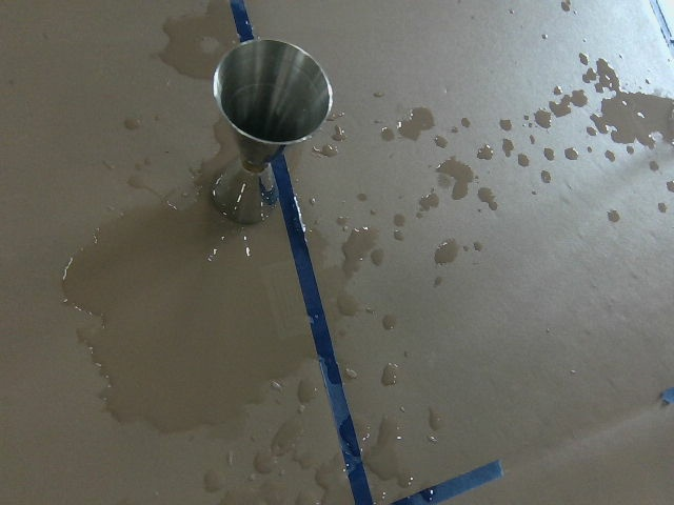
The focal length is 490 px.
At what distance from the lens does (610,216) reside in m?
0.39

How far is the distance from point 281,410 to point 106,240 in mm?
139

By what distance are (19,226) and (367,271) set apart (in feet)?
0.66

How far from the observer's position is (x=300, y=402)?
286 millimetres

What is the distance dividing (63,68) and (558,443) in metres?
0.39

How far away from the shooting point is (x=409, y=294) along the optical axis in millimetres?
321

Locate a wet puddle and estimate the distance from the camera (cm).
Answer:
(189, 316), 27.9 cm

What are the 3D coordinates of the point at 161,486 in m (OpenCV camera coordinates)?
(-0.092, 0.121, 0.256)

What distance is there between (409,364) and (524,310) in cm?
9.7

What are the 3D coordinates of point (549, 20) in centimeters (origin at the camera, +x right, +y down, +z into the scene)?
(18.1, -20.1, 41.8)

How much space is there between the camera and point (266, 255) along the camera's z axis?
30.0cm

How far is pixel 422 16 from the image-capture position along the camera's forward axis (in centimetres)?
37.9

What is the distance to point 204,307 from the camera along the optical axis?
28.3 cm

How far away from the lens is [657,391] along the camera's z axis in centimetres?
36.0

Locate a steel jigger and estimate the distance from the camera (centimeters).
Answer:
[264, 117], 23.1 centimeters

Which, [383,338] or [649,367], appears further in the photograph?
[649,367]

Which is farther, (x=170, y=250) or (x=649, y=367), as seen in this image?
(x=649, y=367)

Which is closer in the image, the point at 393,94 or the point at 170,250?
the point at 170,250

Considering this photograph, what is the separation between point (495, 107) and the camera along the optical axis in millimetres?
378
